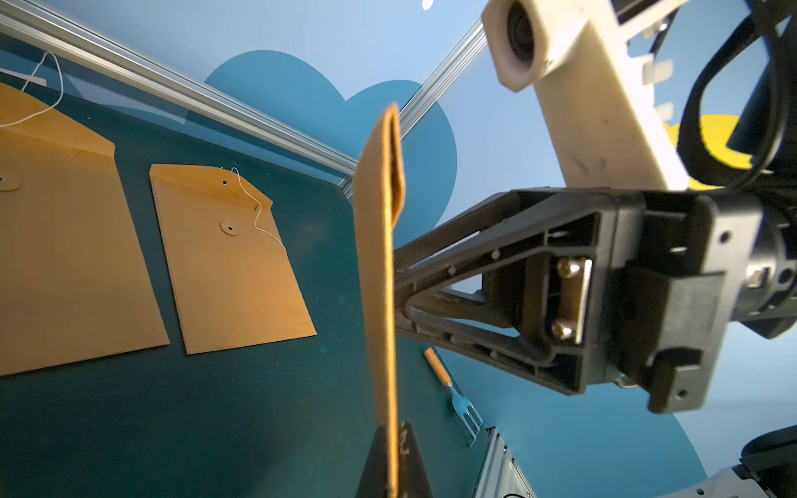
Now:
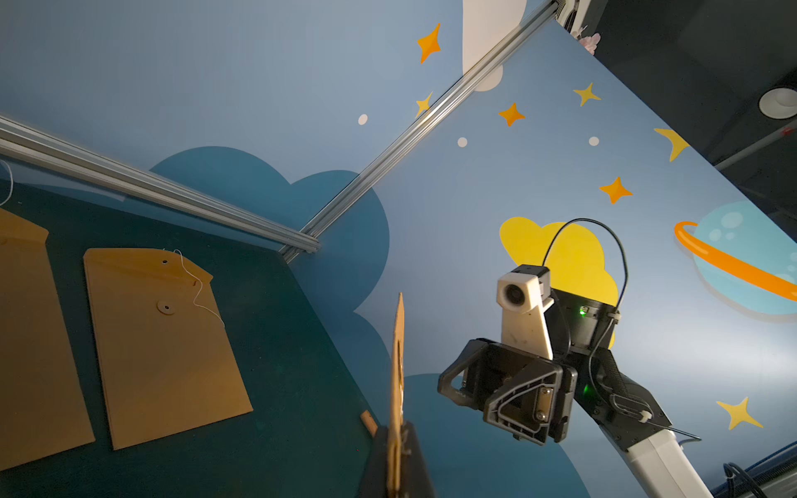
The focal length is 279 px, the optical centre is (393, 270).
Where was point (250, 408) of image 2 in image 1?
[314, 332]
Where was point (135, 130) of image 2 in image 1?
[180, 32]
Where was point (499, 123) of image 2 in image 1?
out of view
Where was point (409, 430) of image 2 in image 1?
on the gripper
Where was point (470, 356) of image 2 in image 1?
moved
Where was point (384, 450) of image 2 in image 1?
on the gripper
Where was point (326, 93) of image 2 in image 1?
out of view
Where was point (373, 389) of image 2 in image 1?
hidden
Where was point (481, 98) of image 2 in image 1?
out of view
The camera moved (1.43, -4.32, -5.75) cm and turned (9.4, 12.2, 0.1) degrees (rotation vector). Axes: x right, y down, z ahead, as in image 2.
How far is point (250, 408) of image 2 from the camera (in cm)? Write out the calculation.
Same point in image 1: (314, 332)
Lens distortion: small, but non-square pixels can throw off triangulation
Depth by eye ~ 41.8 cm
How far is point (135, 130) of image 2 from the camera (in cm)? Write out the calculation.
Same point in image 1: (180, 32)
Lens distortion: small, but non-square pixels can throw off triangulation
Depth by eye ~ 39.0 cm
